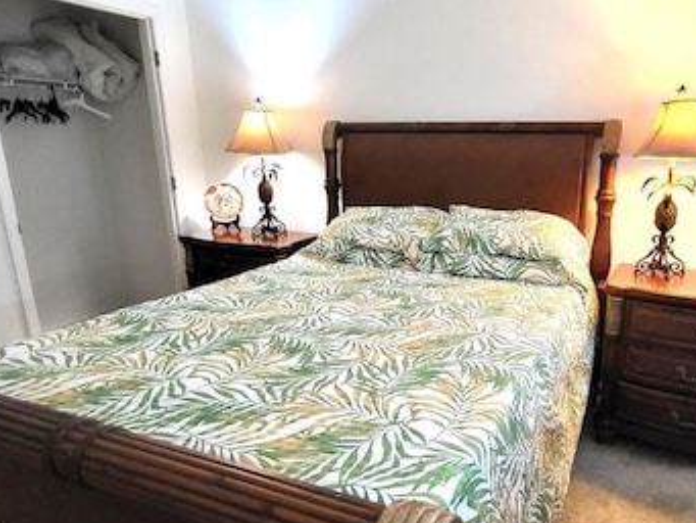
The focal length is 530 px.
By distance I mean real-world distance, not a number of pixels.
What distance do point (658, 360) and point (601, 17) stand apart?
148 cm

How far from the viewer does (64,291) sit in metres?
3.99

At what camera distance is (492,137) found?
2.42 m

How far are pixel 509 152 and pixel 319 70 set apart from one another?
117 centimetres

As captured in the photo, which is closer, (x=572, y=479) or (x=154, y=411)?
(x=154, y=411)

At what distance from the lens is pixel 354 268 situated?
232cm

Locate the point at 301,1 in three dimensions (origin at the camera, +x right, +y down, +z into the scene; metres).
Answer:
(-0.21, -1.37, 2.90)

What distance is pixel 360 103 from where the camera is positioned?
2.86m

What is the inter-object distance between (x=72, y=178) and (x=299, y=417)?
342cm

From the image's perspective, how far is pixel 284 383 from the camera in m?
1.22

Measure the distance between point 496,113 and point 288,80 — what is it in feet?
4.01

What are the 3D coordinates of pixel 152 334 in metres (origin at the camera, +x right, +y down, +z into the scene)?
(-0.51, 0.20, 1.60)

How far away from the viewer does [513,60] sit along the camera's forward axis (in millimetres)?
2363

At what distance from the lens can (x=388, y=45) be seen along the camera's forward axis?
2.69 m

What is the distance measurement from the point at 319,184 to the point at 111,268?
1.88 metres

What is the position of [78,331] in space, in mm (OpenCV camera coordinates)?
(-713, 196, 1653)

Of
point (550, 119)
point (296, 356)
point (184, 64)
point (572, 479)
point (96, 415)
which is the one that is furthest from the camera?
point (184, 64)

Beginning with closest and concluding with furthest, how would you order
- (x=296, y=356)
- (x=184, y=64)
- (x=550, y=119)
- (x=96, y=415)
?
(x=96, y=415), (x=296, y=356), (x=550, y=119), (x=184, y=64)

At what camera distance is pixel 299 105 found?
3069mm

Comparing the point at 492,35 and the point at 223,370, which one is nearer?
the point at 223,370

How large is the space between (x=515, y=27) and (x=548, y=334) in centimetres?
157

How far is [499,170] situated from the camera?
242 cm

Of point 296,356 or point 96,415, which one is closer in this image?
point 96,415
